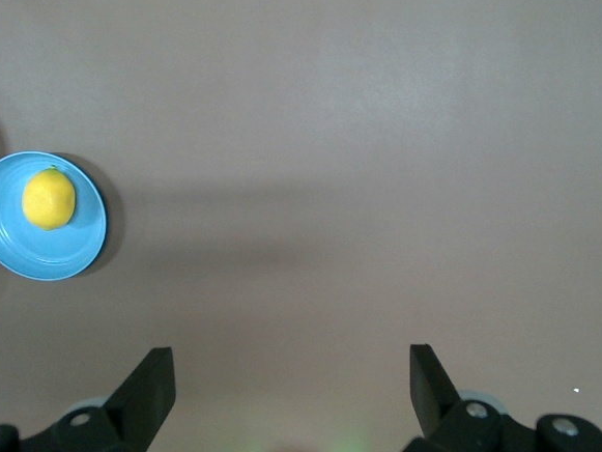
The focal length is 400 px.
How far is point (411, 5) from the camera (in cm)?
55.5
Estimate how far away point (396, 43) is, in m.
0.564
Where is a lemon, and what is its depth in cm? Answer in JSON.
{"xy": [49, 195], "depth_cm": 55.3}
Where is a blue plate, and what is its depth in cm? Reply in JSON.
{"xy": [44, 255], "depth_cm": 61.9}
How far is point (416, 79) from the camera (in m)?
0.572
